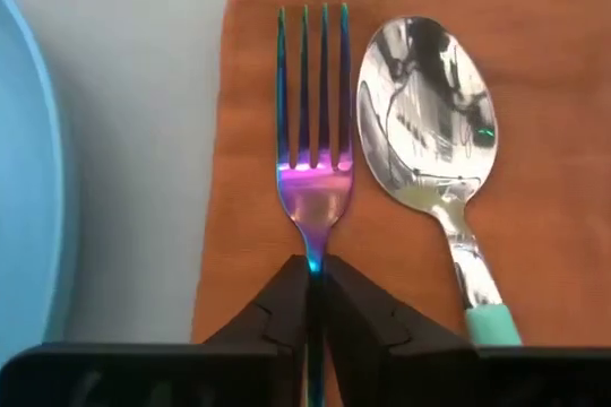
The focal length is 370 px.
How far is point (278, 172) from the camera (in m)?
0.11
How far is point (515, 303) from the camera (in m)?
0.10
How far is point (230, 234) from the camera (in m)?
0.11
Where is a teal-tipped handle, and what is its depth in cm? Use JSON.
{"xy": [492, 328], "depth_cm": 9.7}
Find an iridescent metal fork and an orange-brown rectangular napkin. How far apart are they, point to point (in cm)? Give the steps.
Iridescent metal fork: pixel (313, 181), depth ≈ 11.2 cm
Orange-brown rectangular napkin: pixel (552, 49), depth ≈ 11.1 cm
Difference across the image ≈ 8.3 cm
Depth difference = 11.2 - 11.1 = 0.1 cm
Straight-line distance = sqrt(difference across the image^2 + depth difference^2) = sqrt(8.3^2 + 0.1^2) = 8.3 cm
